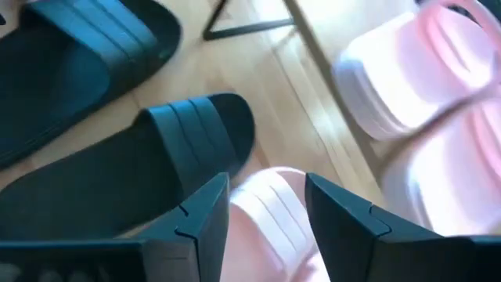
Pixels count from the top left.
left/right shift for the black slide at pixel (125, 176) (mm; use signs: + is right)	-124
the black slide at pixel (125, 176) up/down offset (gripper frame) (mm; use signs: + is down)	56
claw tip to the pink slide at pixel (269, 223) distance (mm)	151
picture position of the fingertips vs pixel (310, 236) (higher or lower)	higher
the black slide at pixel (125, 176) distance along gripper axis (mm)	110
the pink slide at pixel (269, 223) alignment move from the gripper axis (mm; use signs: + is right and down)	[9, 105]
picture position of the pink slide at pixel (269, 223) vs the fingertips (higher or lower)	lower
